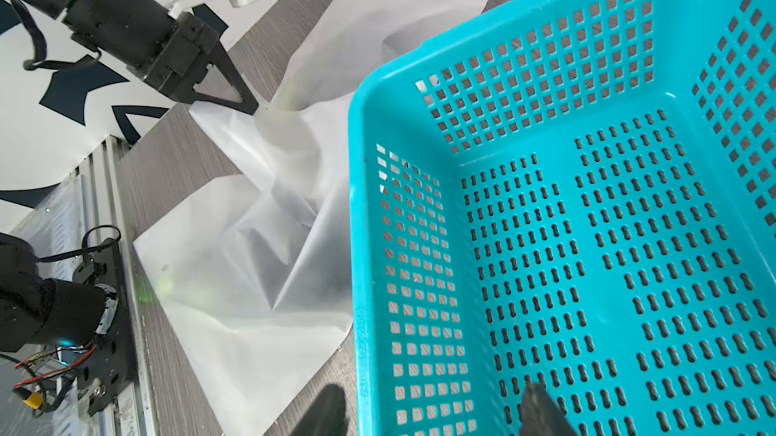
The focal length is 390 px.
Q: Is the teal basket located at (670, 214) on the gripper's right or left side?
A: Right.
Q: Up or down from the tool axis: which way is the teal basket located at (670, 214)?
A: Down.
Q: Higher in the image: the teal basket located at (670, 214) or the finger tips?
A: The teal basket located at (670, 214).
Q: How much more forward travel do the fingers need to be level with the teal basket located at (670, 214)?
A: 16.6 cm.
